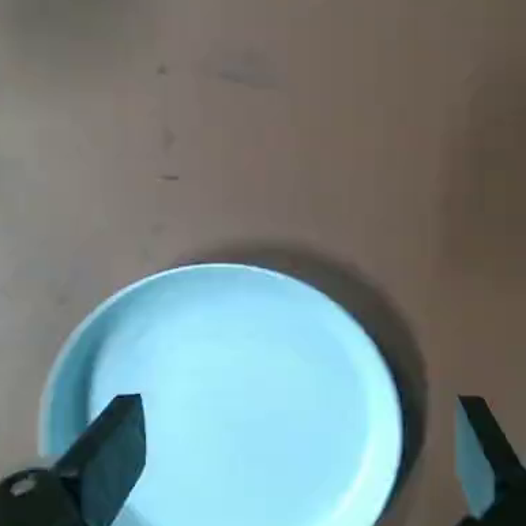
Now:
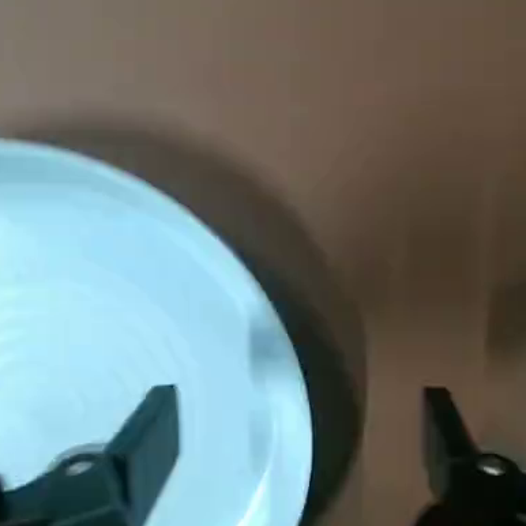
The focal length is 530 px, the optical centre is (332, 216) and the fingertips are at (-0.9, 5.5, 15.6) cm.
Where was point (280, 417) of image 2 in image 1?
[376, 421]
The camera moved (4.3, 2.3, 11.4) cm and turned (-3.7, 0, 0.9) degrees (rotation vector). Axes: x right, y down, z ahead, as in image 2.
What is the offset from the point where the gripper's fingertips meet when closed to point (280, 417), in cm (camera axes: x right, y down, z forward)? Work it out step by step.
Same point in image 1: (376, 421)
Lens distortion: small
With the camera's turn undone = (376, 421) rotated by (3.7, 0, -0.9) degrees = (378, 382)
Parallax in x = 378 - 280 = 98 px
Pixels from centre = 378 - 332 = 46 px
Depth = (focal length * move right - pixels from centre * move ahead) / parallax = (530 * 4.3 - 46 * 11.4) / 98 = (2279 - 524.4) / 98 = 1754.6 / 98 = 17.9 cm
Right of the camera = (x - centre x) * depth / focal length = (280 - 332) * 17.9 / 530 = -1.8 cm
Down from the camera = (y - centre y) * depth / focal length = (417 - 216) * 17.9 / 530 = 6.8 cm
Offset = (right, down, depth) - fingertips = (-1.8, 6.8, 17.9) - (-0.9, 5.5, 15.6) = (-0.9, 1.3, 2.3) cm
Between the fingers? no
